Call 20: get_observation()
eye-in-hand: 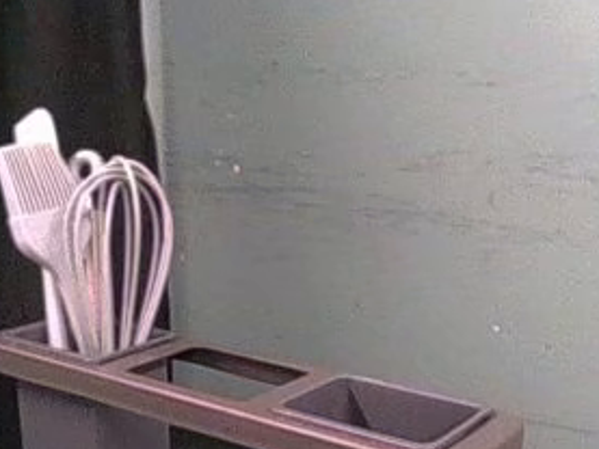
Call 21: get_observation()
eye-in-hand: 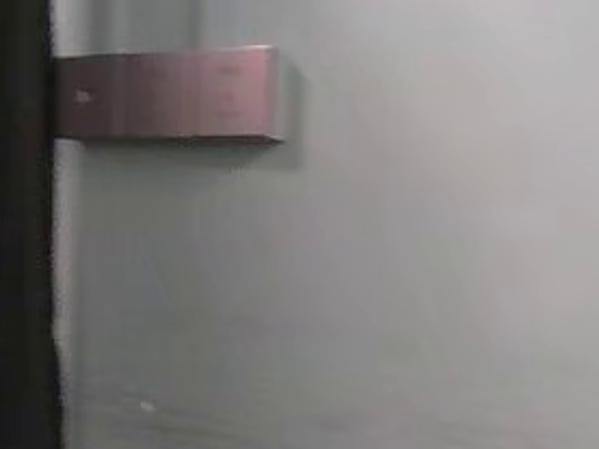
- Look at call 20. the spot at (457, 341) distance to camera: 34.5 inches
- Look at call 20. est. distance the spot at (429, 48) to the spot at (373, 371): 13.6 inches
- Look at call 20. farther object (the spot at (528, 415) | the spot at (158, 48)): the spot at (158, 48)
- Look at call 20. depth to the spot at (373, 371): 36.9 inches
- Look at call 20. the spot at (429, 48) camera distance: 33.6 inches
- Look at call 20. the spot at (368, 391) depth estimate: 12.7 inches
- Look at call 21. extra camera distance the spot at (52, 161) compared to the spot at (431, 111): 6.1 inches
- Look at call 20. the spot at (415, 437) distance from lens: 12.2 inches
